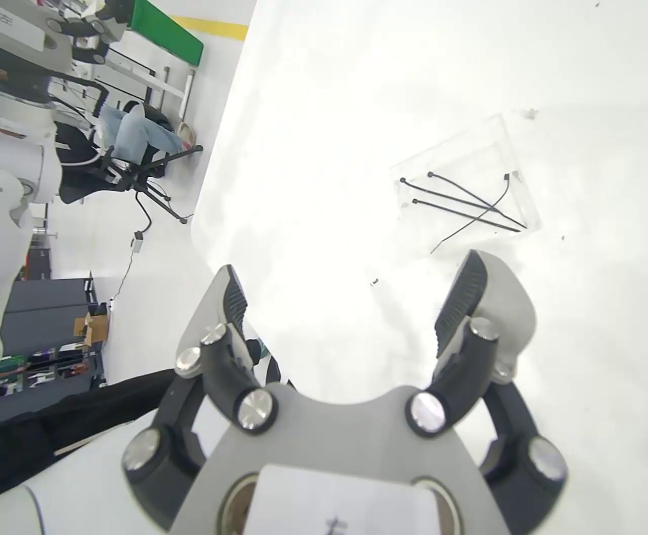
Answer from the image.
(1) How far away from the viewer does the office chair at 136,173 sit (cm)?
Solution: 167.2
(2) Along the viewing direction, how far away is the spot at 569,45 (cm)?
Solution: 17.5
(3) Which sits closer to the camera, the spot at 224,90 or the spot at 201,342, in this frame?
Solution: spot at 201,342
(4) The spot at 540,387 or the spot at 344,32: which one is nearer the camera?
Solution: spot at 540,387
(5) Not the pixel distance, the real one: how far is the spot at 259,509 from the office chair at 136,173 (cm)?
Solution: 231.0
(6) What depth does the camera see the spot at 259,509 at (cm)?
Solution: 4.0
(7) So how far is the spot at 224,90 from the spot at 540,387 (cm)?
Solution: 235.1
